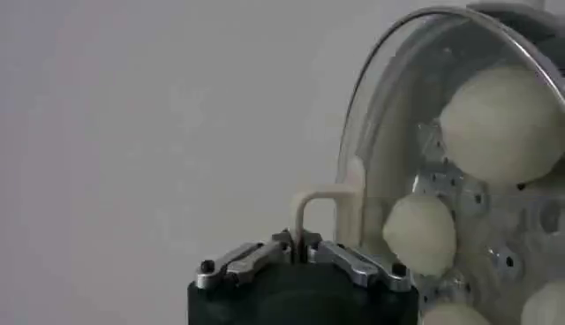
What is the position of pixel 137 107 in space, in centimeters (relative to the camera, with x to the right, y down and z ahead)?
(-24.0, -9.3, 48.6)

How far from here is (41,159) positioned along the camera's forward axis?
1.609ft

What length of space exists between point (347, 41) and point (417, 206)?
0.328 metres

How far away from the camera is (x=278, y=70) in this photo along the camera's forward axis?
489mm

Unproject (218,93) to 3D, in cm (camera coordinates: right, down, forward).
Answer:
(-10.5, -11.8, 49.1)

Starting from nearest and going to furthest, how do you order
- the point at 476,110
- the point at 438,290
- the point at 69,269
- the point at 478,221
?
1. the point at 476,110
2. the point at 478,221
3. the point at 438,290
4. the point at 69,269

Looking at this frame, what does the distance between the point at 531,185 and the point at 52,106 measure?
0.614m

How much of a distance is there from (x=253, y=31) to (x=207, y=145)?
0.674 ft

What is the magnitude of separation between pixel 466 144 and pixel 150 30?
47.2cm

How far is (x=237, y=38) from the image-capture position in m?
0.473

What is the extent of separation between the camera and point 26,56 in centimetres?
45.3

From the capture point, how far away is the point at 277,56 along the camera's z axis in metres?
0.484

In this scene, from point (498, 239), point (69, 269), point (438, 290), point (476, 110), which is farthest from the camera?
point (69, 269)

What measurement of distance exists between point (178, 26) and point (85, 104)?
20.1cm

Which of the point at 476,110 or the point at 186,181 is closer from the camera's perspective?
the point at 476,110

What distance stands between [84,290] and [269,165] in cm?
43.7

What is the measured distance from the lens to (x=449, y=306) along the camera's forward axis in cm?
22.9

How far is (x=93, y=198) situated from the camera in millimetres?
517

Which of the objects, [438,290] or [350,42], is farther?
[350,42]

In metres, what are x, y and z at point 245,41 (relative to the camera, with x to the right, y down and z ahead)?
(-0.057, -0.198, 0.475)

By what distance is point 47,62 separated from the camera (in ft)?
1.498

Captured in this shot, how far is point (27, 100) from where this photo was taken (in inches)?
18.39

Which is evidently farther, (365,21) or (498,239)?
(365,21)
